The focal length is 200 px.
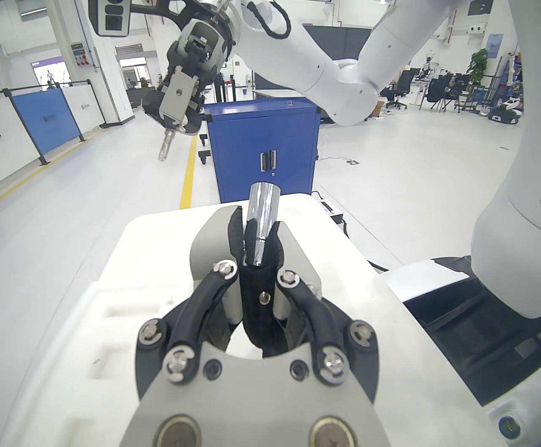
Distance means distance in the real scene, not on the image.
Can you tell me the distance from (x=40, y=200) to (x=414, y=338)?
3.357 metres

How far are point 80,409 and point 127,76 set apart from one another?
8.137 meters

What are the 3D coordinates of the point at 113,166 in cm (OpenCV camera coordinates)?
(-207.7, -85.6, 280.1)

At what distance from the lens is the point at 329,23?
16.203 feet

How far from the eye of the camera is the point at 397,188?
206.0 cm

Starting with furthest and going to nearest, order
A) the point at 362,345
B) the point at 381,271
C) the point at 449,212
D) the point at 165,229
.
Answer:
the point at 449,212
the point at 381,271
the point at 165,229
the point at 362,345

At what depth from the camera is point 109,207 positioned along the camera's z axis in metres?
1.918

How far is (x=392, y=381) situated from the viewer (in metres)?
0.265

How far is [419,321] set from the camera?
25.14 inches

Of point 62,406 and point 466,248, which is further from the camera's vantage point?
point 466,248

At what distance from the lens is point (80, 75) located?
4.347m

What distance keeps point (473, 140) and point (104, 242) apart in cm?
545.3

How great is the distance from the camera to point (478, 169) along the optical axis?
2350 millimetres

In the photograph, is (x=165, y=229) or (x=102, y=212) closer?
(x=165, y=229)

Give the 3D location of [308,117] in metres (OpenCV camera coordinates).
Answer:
(0.267, -0.595, 1.088)

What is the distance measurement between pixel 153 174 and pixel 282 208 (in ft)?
7.972

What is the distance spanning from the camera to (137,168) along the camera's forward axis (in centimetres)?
270.9

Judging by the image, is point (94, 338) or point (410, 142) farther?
point (410, 142)

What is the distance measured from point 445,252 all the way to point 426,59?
24.457ft

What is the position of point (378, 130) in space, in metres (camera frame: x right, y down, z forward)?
(2.306, -1.857, 3.791)

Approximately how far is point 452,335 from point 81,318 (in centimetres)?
95.7

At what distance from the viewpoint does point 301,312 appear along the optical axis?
3.12 inches

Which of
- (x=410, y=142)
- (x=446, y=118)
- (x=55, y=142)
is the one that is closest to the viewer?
(x=410, y=142)
